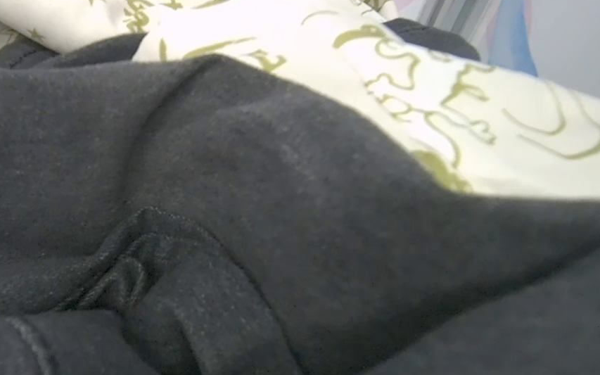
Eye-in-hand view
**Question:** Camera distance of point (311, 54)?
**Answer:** 14.2 centimetres

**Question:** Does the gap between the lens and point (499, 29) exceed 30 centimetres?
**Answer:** yes

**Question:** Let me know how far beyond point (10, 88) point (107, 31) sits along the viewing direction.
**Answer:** 7.1 centimetres

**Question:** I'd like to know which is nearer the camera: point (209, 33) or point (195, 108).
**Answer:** point (195, 108)

